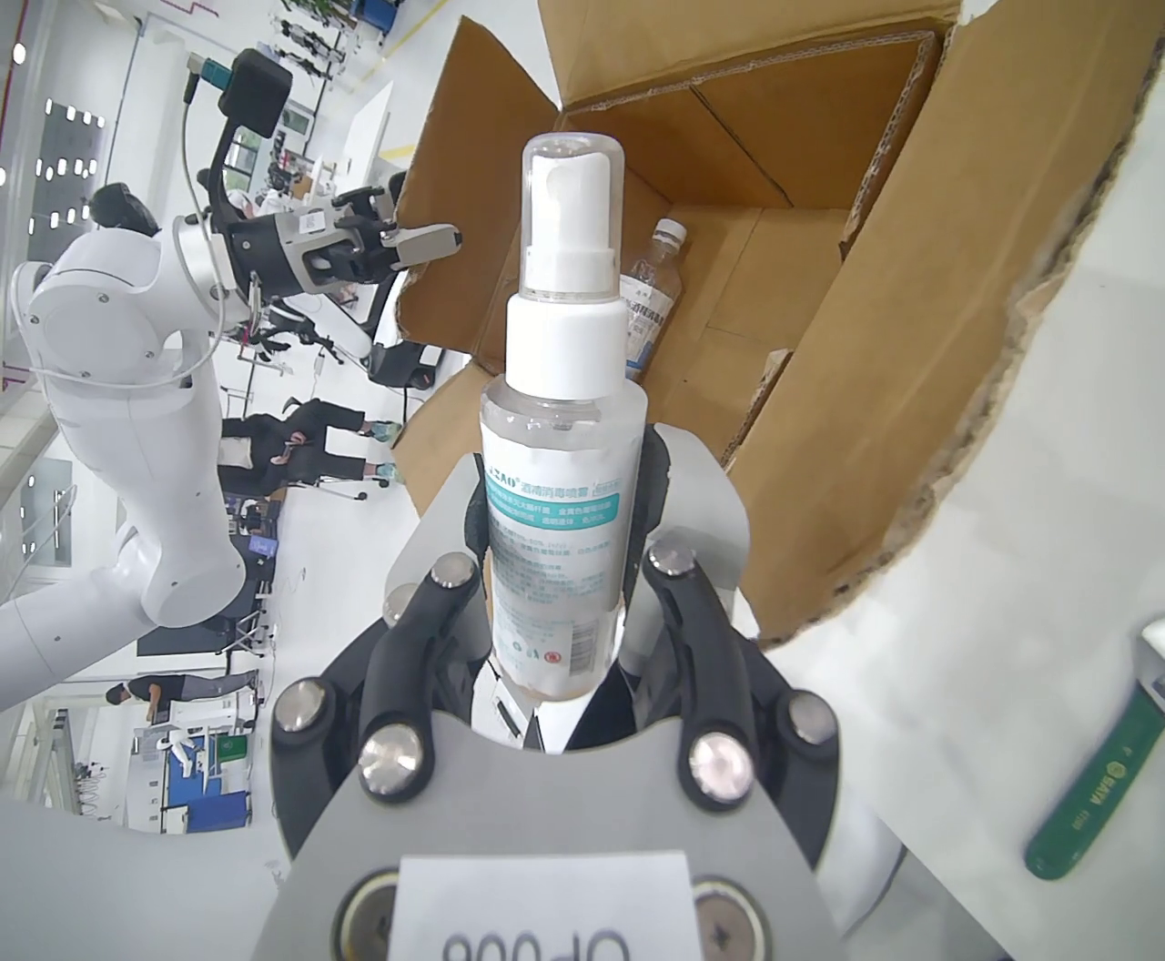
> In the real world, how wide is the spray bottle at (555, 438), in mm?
38 mm or so.
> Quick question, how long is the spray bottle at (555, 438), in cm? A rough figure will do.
Around 14 cm long.
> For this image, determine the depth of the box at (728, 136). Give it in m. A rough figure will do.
Roughly 0.29 m.
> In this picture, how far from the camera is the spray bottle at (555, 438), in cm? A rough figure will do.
It's 9 cm away.
